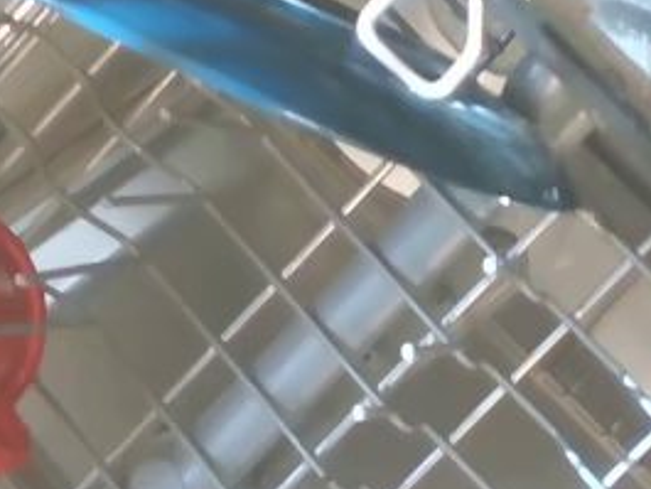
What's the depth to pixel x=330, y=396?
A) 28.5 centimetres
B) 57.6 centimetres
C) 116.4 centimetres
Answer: B) 57.6 centimetres
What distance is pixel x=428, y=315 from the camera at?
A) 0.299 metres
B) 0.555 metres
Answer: B) 0.555 metres
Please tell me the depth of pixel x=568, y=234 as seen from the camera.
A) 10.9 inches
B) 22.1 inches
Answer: B) 22.1 inches
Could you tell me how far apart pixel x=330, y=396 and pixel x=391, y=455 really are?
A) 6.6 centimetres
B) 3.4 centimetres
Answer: B) 3.4 centimetres
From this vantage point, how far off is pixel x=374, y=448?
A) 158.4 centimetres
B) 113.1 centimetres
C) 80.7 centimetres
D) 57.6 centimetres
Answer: D) 57.6 centimetres
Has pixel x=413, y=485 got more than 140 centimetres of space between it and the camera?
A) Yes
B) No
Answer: B) No
